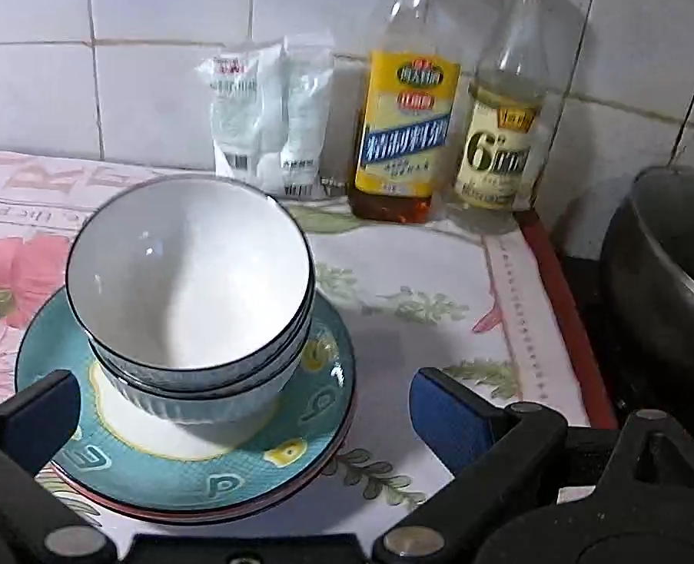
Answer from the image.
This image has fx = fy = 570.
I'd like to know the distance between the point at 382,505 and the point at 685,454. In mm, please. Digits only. 258
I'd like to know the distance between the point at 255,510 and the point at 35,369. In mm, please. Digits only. 151
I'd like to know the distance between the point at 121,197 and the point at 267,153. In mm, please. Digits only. 223
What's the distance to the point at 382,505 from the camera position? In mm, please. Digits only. 314
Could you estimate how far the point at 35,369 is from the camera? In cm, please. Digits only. 29.3
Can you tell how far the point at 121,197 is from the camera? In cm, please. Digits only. 28.0
